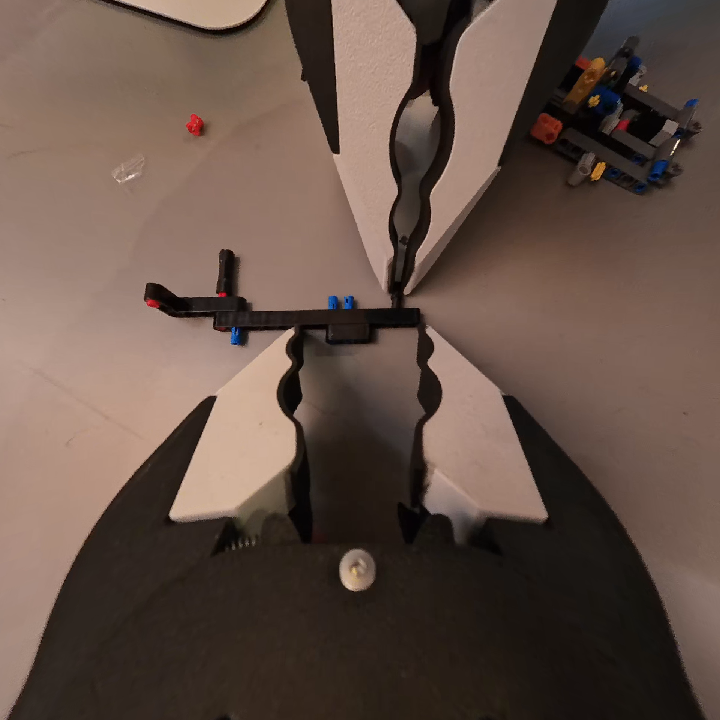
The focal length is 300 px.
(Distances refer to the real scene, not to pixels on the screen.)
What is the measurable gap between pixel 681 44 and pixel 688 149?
0.081 metres

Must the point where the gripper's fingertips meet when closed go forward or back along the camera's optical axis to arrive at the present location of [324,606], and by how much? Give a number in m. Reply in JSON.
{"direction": "back", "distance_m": 0.107}

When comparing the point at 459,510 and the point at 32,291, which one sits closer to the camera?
the point at 459,510

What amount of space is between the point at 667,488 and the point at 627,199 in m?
0.151

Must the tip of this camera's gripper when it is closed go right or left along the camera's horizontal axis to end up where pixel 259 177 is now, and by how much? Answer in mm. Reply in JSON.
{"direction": "left", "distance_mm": 58}

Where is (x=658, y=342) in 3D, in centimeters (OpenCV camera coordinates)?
(14.9, -0.9, 15.1)

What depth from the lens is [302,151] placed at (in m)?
0.178

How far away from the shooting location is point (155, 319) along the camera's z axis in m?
0.157

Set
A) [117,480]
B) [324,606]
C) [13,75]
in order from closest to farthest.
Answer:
[324,606], [117,480], [13,75]

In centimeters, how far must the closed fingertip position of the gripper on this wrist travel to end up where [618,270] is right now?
14.0

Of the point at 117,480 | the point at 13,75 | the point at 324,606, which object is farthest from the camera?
the point at 13,75

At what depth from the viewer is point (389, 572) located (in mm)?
49

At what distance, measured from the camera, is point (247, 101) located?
7.35 inches

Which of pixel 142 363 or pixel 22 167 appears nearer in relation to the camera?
pixel 142 363

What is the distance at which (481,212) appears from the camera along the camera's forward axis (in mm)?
168

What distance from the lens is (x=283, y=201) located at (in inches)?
6.74

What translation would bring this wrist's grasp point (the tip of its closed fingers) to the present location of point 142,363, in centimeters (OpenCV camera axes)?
(-10.9, 1.7, 0.0)

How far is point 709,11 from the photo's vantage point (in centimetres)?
19.7

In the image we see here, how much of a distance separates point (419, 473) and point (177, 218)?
18.6 centimetres

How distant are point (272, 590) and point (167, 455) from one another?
44 millimetres

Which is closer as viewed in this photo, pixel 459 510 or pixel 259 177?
pixel 459 510

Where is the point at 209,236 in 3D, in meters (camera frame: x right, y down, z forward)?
(-0.083, -0.068, 0.167)

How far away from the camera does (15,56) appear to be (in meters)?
0.196

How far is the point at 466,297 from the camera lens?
157 mm

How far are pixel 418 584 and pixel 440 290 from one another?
13.6cm

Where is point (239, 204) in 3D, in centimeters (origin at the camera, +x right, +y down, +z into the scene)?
(-6.9, -8.8, 17.1)

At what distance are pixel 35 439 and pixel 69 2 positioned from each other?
0.292m
